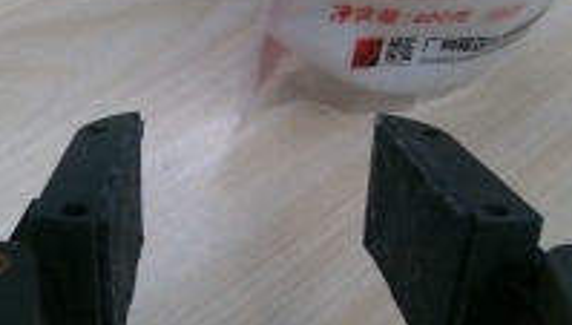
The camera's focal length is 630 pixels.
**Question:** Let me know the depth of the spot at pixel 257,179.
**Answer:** Around 16.9 cm.

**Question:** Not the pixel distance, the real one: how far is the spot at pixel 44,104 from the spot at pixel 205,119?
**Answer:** Around 4.5 cm.

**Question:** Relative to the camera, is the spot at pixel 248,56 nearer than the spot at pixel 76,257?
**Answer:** No.

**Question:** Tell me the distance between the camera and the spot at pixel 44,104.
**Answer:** Around 16.8 cm.

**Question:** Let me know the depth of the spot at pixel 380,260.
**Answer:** Around 11.5 cm.

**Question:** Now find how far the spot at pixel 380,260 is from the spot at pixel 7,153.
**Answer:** Around 10.1 cm.

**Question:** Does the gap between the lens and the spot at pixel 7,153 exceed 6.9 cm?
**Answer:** Yes.

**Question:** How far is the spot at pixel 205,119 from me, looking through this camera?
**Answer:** Around 17.7 cm.

